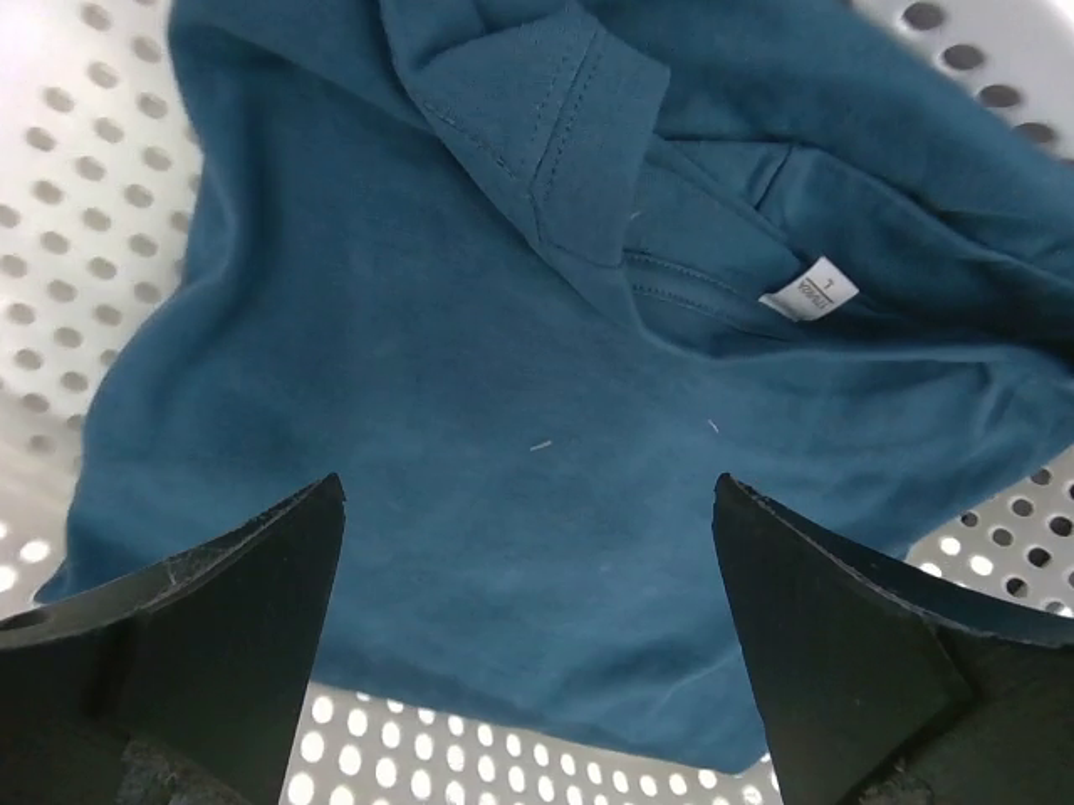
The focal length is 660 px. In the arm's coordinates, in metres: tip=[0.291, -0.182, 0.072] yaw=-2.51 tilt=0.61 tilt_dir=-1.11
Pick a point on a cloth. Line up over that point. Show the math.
Cloth: at (494, 230)
Spot straight below the gripper: (505, 425)
Error right in the image ≈ -0.002 m
Error up in the image ≈ 0.058 m
Image right, in the arm's axes = (cos(yaw), sin(yaw)) = (cos(-2.51), sin(-2.51)) = (-0.807, -0.590)
Image up, in the arm's axes = (-sin(yaw), cos(yaw)) = (0.590, -0.807)
Move = error right * image right + error up * image up = -0.002 * (-0.807, -0.590) + 0.058 * (0.590, -0.807) = (0.036, -0.046) m
Target = tip + move = (0.291, -0.182) + (0.036, -0.046) = (0.327, -0.228) m
Length of the move = sqrt(0.036^2 + (-0.046)^2) = 0.058 m
Lined up already (within 0.02 m)? 0.058 >= 0.02, so no
